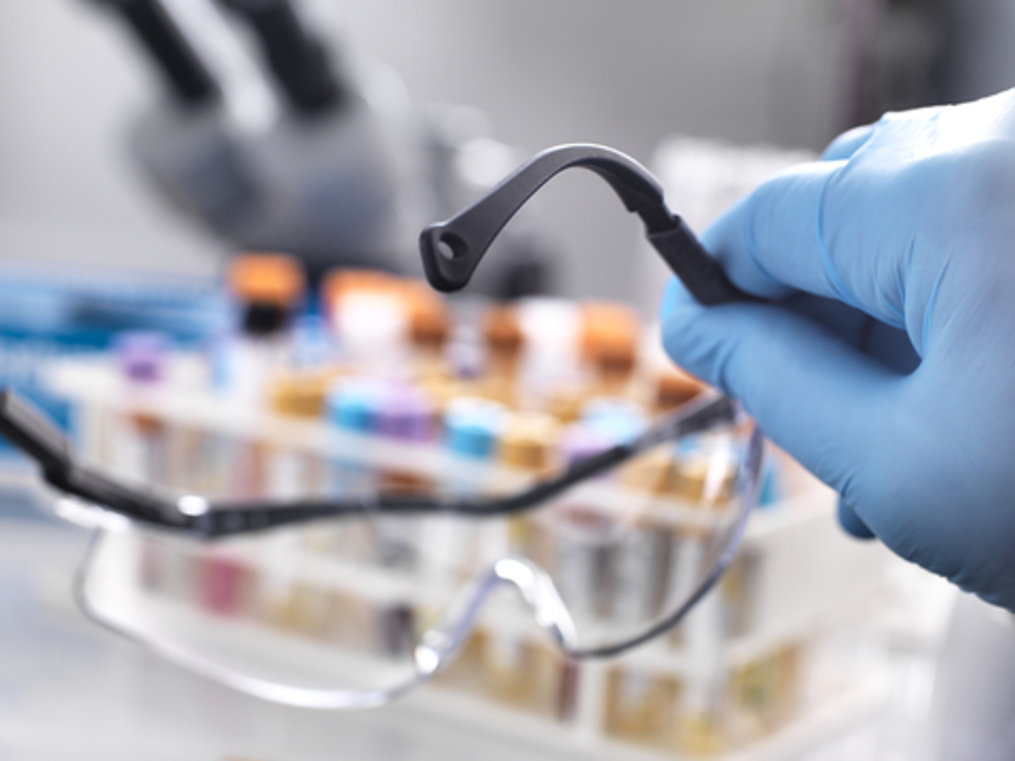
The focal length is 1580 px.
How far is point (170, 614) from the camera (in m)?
0.399
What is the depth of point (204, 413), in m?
0.401
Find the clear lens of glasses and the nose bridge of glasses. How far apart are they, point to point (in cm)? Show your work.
Clear lens of glasses: pixel (440, 582), depth ~ 36.7 cm
Nose bridge of glasses: pixel (481, 597), depth ~ 34.2 cm
Difference across the image ~ 1.0 cm
Depth difference = 36.7 - 34.2 = 2.5 cm
Straight-line distance = sqrt(difference across the image**2 + depth difference**2) = sqrt(1.0**2 + 2.5**2) = 2.7 cm
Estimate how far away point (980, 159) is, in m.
0.242
